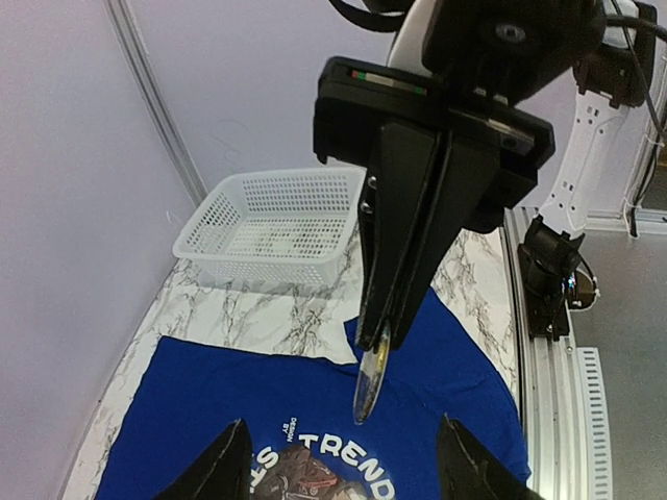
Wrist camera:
(1) what depth is point <422, 395> at
Solution: Close to 44.8 centimetres.
(2) Need the closer of the brooch near <370, 379> and point <145, 251> to the camera.
Solution: The closer one is the brooch near <370, 379>.
(3) How far from the camera would you say point <354, 191> is?
Solution: Point <354, 191> sits about 71.1 centimetres away.
(4) Is the camera more than 20 centimetres away from point <446, 105>? Yes or no?
Solution: No
